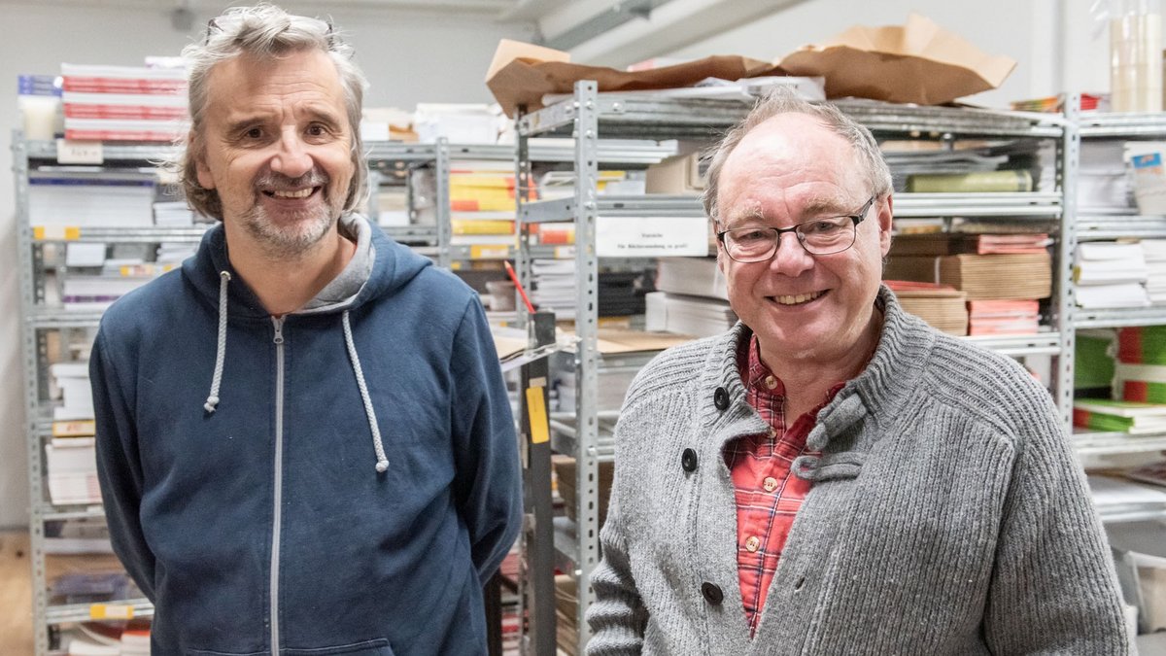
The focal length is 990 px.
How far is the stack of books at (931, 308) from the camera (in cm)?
269.9
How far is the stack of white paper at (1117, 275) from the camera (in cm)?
281.8
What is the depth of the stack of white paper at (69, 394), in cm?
397.9
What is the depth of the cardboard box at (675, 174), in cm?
256.2
